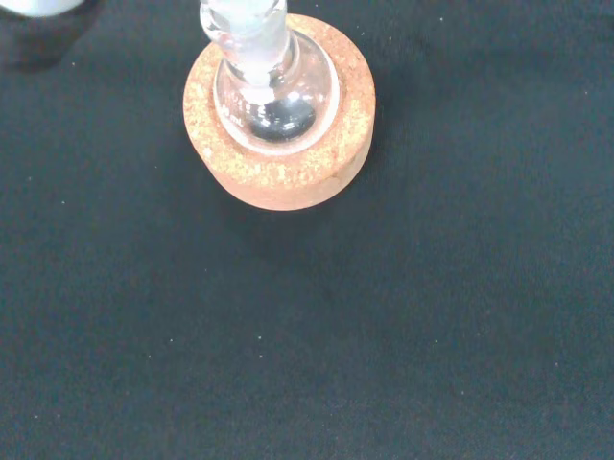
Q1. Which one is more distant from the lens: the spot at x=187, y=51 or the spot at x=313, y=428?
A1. Farther: the spot at x=187, y=51

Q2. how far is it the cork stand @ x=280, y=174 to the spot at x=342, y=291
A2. That's roughly 56mm.

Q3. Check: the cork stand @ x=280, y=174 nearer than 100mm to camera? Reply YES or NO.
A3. NO

